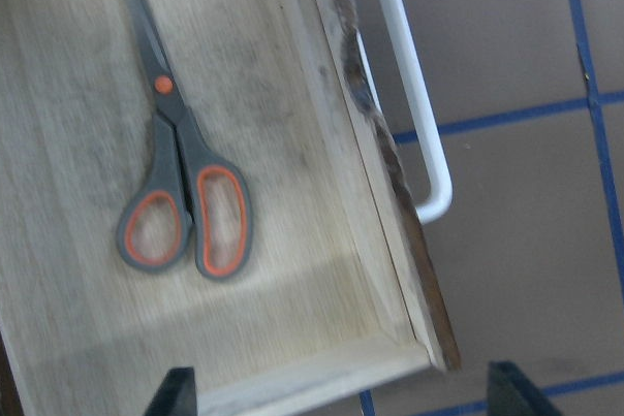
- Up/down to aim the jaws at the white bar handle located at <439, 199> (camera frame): Up.
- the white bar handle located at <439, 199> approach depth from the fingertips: 12.0 centimeters.
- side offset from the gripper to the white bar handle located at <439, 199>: 6.5 centimeters to the right.
